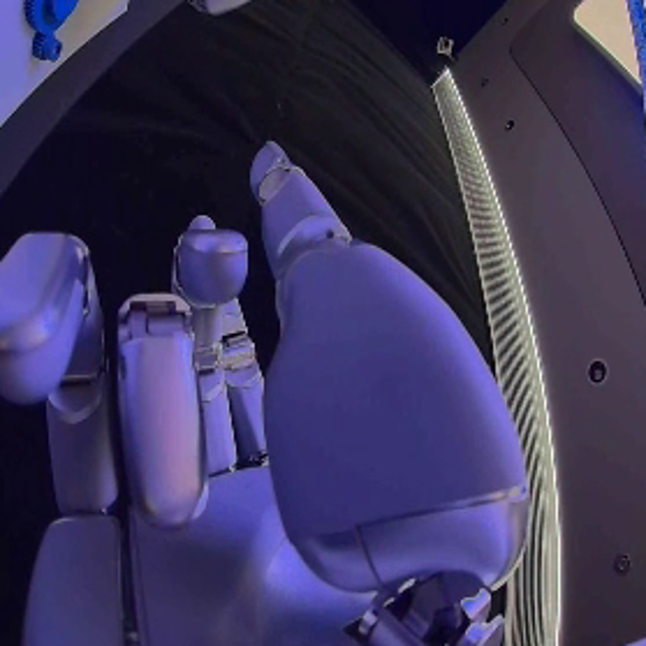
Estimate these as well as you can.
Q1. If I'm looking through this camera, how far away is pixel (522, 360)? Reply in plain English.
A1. Along the camera's viewing axis, pixel (522, 360) is 1.55 m out.

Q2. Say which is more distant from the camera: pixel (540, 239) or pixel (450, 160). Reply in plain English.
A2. Of pixel (540, 239) and pixel (450, 160), the more remote from the camera is pixel (450, 160).

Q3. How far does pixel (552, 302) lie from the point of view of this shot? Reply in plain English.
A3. From the look of it, pixel (552, 302) is 1.45 m from the camera.

